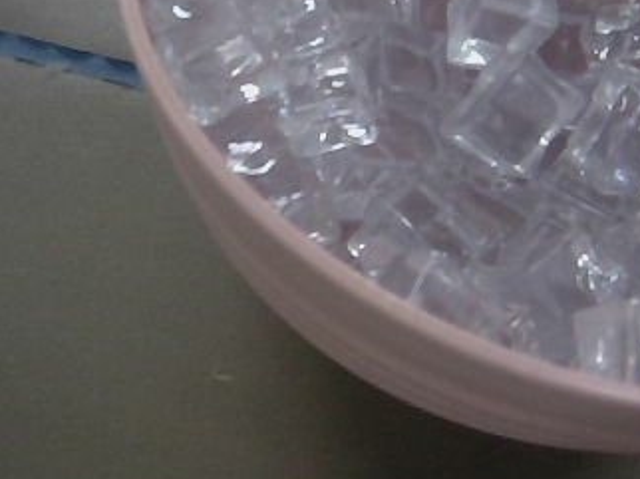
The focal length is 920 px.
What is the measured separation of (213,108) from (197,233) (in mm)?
75

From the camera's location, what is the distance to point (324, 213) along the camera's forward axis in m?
0.188

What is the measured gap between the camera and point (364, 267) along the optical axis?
183 mm

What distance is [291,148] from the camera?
0.633 feet

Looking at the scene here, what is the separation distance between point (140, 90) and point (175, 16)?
0.092 meters

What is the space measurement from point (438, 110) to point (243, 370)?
0.081 m

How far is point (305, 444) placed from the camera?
0.750 feet

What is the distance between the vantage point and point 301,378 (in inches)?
9.33

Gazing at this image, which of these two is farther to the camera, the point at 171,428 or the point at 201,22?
the point at 171,428

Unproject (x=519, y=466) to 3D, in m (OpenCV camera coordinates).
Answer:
(0.048, 0.055, 0.235)

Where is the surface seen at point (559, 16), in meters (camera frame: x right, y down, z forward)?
(0.058, -0.055, 0.231)

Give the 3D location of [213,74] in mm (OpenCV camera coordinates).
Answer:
(-22, -34, 189)

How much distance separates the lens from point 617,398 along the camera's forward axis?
14.5cm

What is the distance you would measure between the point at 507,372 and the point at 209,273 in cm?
11.9

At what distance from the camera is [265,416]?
0.231 m

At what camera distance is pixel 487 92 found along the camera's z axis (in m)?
0.214

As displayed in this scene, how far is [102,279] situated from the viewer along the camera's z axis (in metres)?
0.243

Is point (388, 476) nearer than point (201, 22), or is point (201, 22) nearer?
point (201, 22)

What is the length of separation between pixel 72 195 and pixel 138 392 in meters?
0.061

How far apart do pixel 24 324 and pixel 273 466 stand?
2.84 inches
